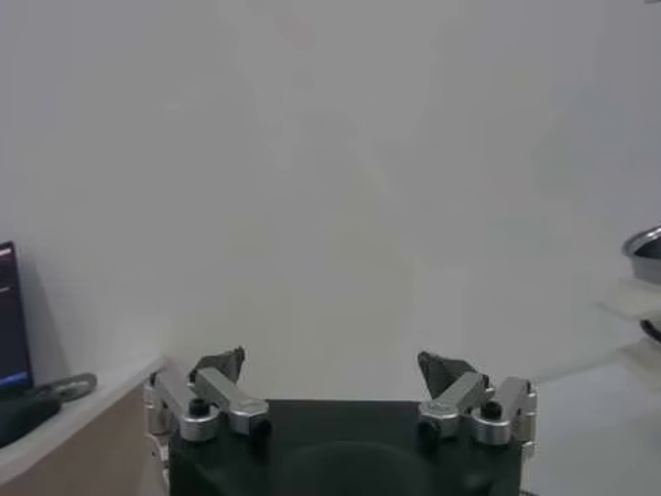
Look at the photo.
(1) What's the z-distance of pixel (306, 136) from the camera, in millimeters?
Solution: It's roughly 689 mm from the lens.
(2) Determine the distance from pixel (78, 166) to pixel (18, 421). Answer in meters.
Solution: Straight line: 0.420 m.
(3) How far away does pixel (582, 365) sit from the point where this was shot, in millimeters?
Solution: It's 684 mm away.
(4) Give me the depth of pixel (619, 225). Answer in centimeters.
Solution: Approximately 66.6 cm.
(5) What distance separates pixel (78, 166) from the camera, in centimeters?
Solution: Depth: 72.2 cm.
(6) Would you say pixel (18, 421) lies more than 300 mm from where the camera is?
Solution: yes
